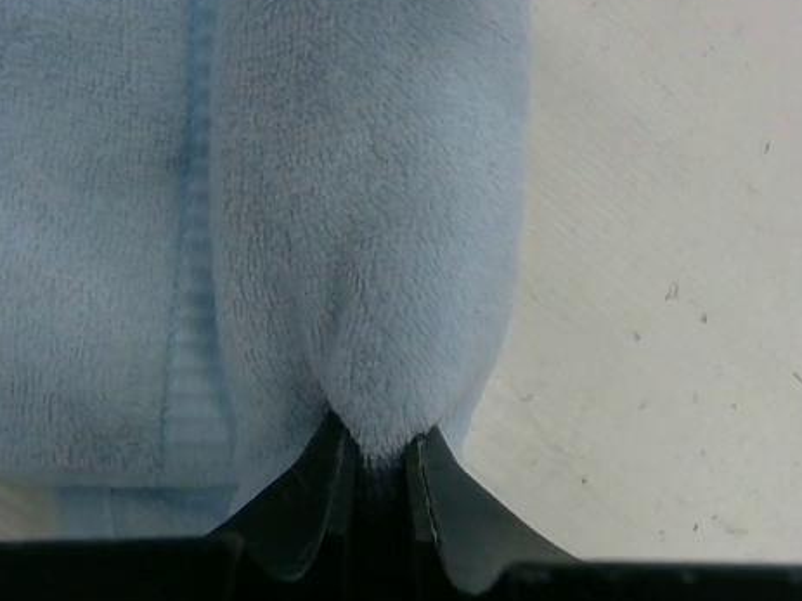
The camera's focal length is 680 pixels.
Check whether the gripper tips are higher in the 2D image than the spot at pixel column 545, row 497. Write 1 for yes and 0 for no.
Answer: 1
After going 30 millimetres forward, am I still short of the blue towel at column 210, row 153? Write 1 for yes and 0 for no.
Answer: 1
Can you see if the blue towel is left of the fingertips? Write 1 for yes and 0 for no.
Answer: 1
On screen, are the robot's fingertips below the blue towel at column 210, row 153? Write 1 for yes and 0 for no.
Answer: 1
